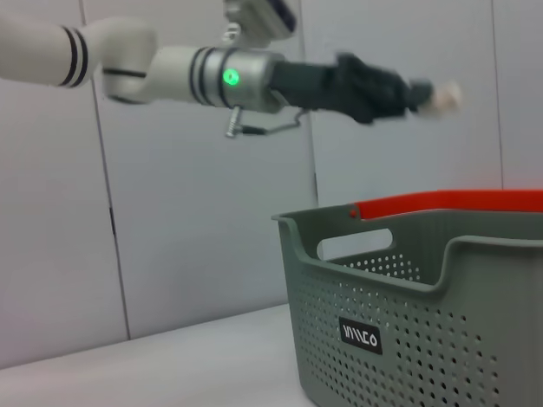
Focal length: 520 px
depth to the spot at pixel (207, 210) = 911 millimeters.
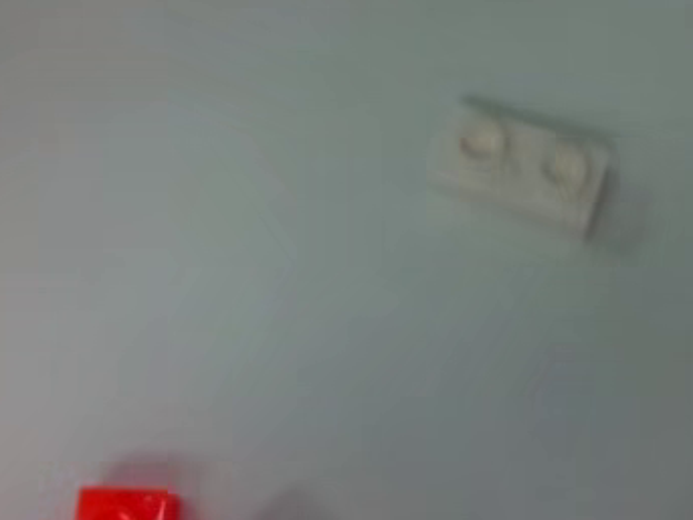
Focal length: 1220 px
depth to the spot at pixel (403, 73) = 250 millimeters.
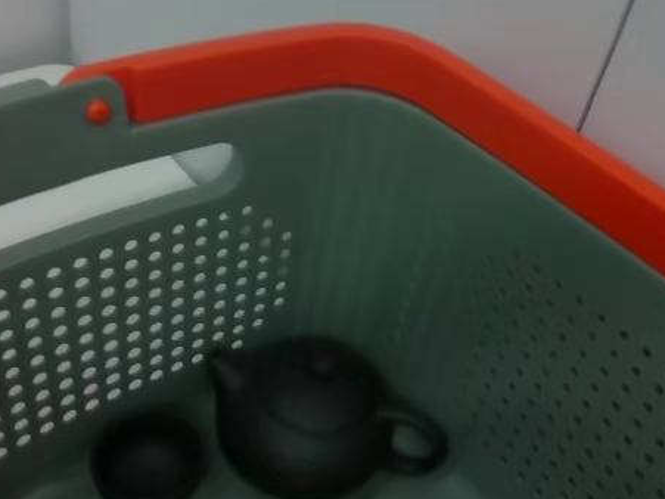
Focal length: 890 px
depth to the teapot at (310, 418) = 390 millimeters.
